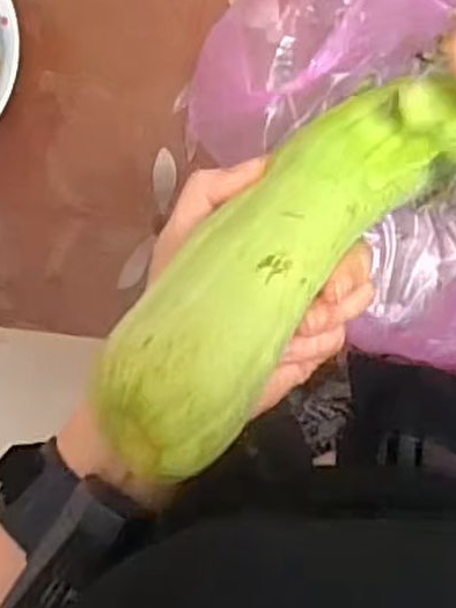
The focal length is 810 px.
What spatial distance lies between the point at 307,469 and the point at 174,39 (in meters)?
0.356

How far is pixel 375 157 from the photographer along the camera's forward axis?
13.59 inches

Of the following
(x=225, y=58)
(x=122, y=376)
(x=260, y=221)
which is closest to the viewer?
(x=122, y=376)

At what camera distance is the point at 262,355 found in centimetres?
28.4

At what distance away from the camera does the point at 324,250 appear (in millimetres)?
317

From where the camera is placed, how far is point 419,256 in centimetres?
55.8

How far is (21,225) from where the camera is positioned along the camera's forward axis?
0.615 meters

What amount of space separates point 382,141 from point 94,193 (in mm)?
301

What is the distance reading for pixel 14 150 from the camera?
24.08 inches

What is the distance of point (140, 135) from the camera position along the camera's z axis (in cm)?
59.5

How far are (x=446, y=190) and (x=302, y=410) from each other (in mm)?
211

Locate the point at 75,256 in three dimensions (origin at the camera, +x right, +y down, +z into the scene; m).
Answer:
(-0.113, -0.037, 0.605)

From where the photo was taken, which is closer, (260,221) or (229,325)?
(229,325)

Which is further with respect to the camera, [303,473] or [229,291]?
[303,473]

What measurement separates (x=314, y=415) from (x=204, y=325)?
0.555 feet

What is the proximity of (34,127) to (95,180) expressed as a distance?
6.2 cm

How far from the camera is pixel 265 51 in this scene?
1.858 feet

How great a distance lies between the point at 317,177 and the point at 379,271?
9.74 inches

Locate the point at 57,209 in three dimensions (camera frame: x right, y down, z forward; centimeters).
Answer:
(-12.8, -7.2, 61.0)

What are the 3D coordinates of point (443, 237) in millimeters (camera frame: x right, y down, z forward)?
(150, -47, 553)

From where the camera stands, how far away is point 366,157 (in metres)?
0.343

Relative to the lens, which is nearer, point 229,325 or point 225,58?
point 229,325

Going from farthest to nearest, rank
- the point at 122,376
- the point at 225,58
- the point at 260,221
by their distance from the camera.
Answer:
the point at 225,58 > the point at 260,221 > the point at 122,376
